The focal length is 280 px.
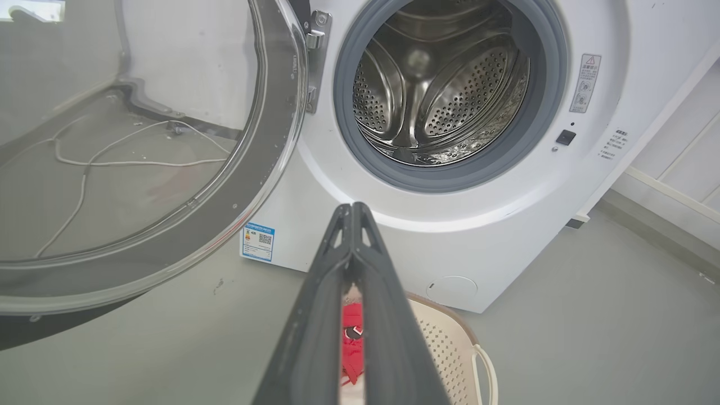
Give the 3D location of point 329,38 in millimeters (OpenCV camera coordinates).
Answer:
(-40, -222, 391)

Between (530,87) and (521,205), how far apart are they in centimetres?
20.3

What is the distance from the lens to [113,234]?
0.255 metres

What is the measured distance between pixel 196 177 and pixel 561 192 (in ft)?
1.811

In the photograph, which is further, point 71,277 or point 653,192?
point 653,192

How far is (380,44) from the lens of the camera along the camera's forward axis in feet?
2.350

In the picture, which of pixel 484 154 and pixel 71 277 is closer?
pixel 71 277

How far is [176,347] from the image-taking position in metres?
0.491

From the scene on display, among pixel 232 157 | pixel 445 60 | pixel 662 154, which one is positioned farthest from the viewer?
pixel 662 154

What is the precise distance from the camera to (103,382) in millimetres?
423

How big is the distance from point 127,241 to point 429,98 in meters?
0.746

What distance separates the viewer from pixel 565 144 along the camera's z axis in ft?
1.442

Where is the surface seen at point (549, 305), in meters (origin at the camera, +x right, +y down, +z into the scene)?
(0.571, 0.332, 0.807)

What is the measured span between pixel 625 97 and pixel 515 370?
597 millimetres

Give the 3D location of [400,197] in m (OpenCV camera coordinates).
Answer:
(0.080, 0.006, 0.526)

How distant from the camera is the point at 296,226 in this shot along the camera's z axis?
57.1cm

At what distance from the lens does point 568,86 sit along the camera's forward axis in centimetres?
39.3

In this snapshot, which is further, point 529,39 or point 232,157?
point 529,39

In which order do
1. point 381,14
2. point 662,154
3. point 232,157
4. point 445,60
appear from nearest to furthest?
point 232,157, point 381,14, point 445,60, point 662,154

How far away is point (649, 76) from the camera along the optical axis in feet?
1.165

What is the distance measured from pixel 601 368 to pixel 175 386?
0.959m

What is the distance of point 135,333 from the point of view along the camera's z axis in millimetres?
492

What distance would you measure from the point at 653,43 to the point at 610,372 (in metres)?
0.776
